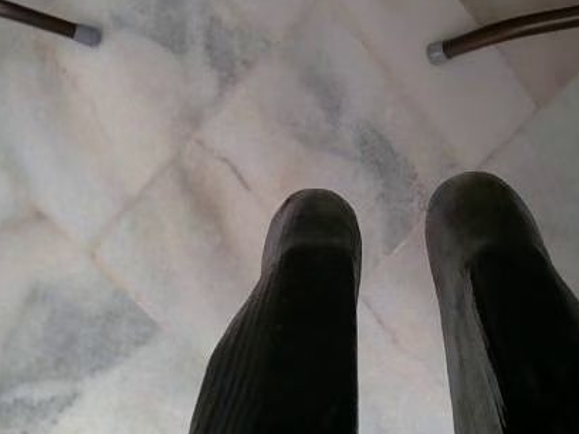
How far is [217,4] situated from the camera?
0.769 metres

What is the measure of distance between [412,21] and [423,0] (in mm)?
29

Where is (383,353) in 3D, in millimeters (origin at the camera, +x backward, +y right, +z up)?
(-707, 112, -162)

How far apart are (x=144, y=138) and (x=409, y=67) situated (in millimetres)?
349

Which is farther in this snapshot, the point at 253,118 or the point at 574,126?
the point at 253,118

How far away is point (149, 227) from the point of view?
782 millimetres

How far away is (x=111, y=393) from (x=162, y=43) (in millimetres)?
451

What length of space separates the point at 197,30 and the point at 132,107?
130 millimetres

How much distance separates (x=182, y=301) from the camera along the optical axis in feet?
2.524

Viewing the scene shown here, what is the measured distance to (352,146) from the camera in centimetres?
72.0

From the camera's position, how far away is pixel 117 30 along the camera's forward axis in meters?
0.804

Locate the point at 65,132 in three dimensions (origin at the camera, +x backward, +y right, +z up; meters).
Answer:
(-0.817, -0.292, 0.112)

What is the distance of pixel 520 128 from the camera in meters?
0.670

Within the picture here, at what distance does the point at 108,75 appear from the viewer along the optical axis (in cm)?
80.5

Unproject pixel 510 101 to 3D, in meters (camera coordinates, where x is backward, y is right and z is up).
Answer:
(-0.674, 0.258, 0.135)

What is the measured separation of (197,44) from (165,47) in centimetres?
4.4

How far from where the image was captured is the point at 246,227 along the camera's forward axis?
750mm

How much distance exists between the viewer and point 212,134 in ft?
2.508

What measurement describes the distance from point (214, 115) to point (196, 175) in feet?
0.258

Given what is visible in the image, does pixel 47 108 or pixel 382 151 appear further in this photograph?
pixel 47 108

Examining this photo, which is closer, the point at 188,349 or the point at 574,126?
the point at 574,126
